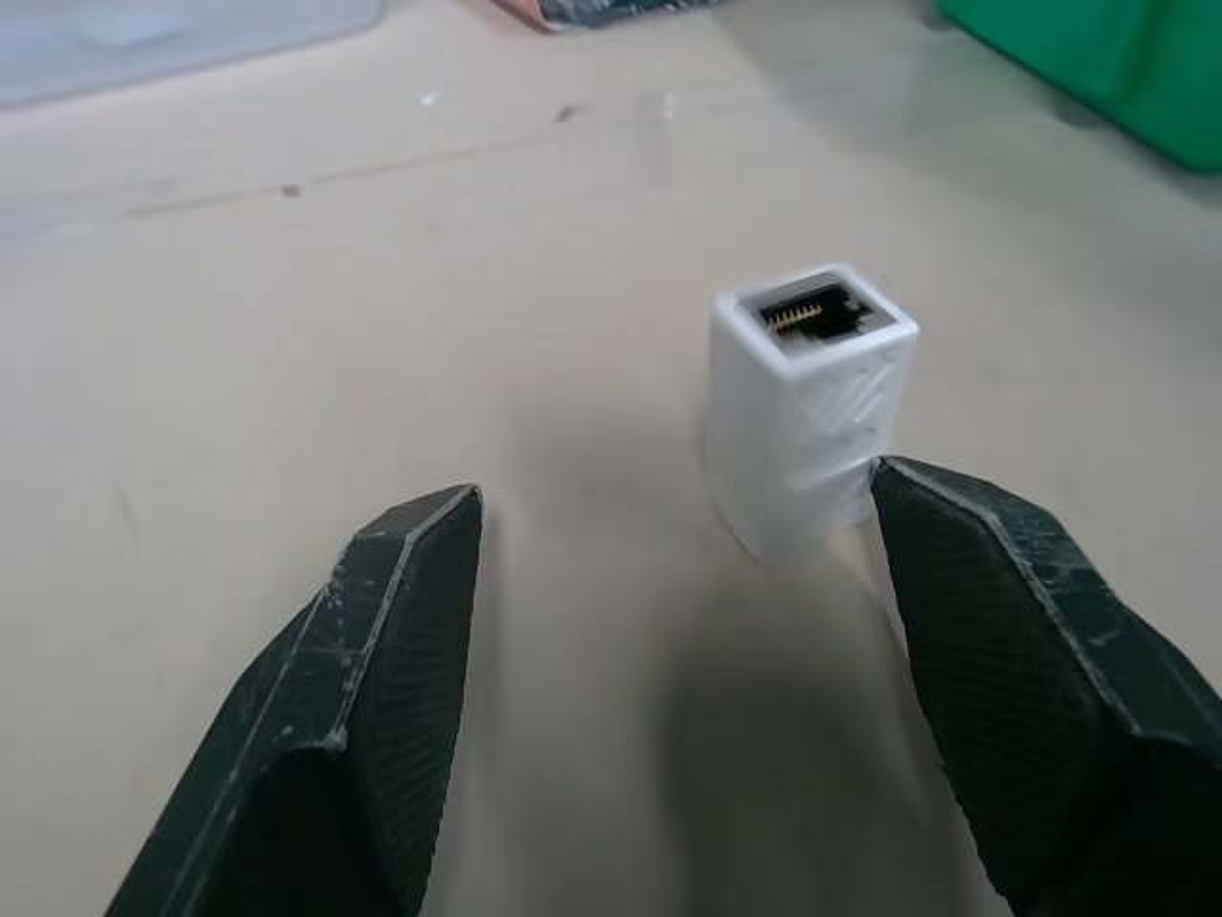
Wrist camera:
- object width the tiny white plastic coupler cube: 2.4 centimetres
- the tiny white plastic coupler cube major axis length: 3.9 centimetres
